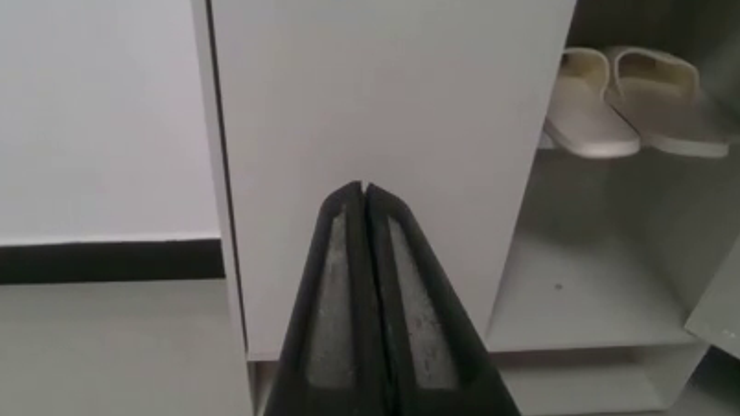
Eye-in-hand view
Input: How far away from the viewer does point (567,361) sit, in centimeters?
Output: 71.9 centimeters
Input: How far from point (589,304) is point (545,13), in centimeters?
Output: 35.6 centimeters
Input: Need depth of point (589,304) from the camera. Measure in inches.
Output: 25.1 inches
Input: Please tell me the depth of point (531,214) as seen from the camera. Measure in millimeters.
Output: 735 millimeters
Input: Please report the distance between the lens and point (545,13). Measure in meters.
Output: 0.380 meters
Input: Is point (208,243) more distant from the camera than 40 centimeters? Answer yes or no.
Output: yes
